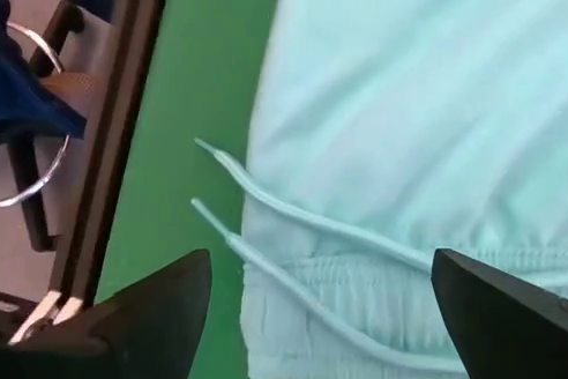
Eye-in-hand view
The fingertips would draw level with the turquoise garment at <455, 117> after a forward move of 8 cm.
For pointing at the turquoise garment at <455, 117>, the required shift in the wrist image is up.
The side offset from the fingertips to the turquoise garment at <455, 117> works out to 7 cm right.
